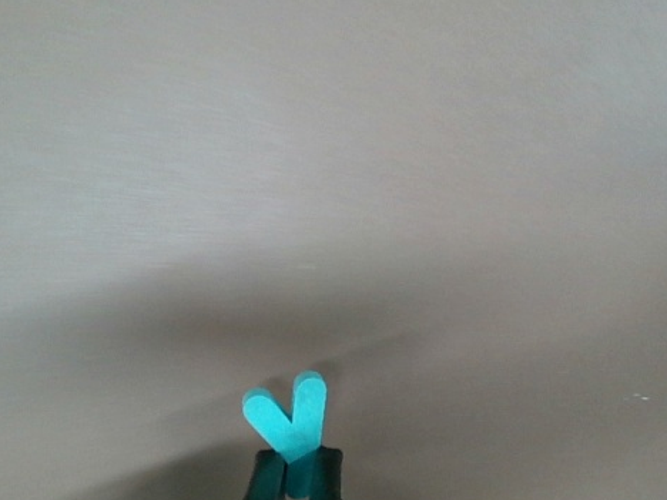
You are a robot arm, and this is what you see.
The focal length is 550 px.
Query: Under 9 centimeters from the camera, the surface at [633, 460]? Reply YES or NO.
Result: NO
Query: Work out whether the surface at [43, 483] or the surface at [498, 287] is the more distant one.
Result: surface at [498, 287]
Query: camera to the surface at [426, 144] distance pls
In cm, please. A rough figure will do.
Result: 19
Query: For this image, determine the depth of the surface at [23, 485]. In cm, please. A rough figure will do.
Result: 17
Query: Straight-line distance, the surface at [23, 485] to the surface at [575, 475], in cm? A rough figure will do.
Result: 19
